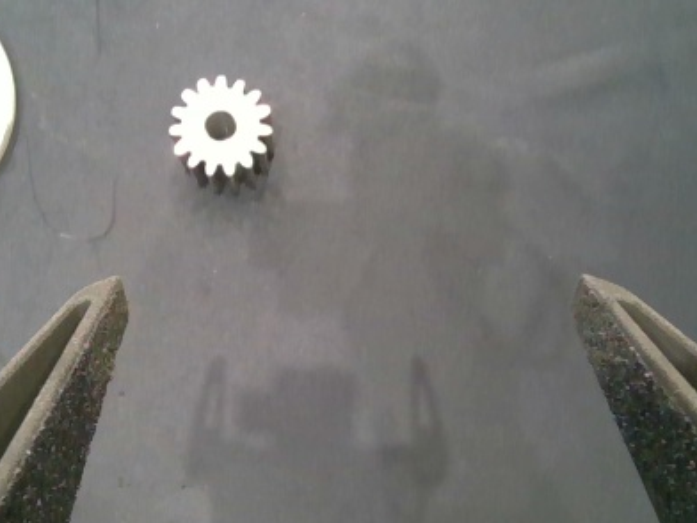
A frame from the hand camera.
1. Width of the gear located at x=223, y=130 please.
5 cm
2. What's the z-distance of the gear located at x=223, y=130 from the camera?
29 cm
